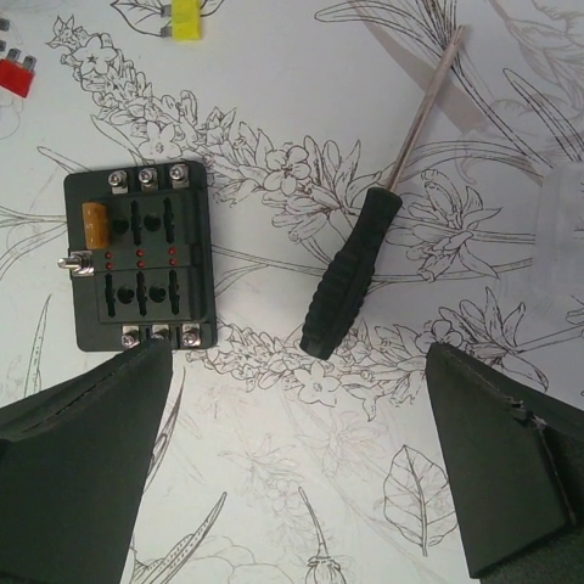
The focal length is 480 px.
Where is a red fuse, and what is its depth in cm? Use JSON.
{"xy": [13, 76], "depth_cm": 23.0}
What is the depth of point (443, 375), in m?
0.136
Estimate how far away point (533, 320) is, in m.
0.197
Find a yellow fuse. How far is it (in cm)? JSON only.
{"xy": [95, 212], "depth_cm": 19.8}
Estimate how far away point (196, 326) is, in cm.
21.6
